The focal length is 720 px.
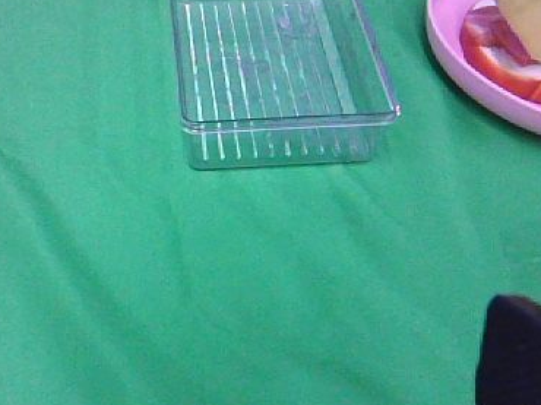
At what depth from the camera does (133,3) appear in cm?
55.4

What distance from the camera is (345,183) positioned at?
0.47 meters

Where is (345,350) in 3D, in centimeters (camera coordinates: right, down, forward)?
(3.9, 7.8, 39.8)

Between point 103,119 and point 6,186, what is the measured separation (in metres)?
0.08

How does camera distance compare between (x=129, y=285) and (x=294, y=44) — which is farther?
(x=294, y=44)

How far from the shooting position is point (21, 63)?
50.2cm

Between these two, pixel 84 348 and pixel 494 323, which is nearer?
pixel 494 323

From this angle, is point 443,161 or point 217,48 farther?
point 217,48

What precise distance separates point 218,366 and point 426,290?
0.420ft

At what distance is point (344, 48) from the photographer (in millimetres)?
529

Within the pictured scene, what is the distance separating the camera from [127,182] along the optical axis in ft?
1.47

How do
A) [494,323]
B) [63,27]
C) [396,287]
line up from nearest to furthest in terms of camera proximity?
1. [494,323]
2. [396,287]
3. [63,27]

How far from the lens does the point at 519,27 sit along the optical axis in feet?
1.62

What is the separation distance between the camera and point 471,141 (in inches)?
19.70

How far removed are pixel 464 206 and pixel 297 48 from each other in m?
0.17

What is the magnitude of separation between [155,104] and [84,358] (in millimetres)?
190

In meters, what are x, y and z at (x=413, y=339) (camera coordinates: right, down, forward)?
(0.076, 0.074, 0.407)

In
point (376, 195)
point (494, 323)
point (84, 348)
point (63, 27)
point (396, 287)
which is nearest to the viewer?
point (494, 323)

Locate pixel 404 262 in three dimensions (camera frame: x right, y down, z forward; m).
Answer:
(0.077, 0.035, 0.436)

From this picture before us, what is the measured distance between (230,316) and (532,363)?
29.9 centimetres

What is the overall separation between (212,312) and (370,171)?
14.6 cm

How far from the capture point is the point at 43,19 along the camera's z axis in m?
0.53

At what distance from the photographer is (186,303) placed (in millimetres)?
403
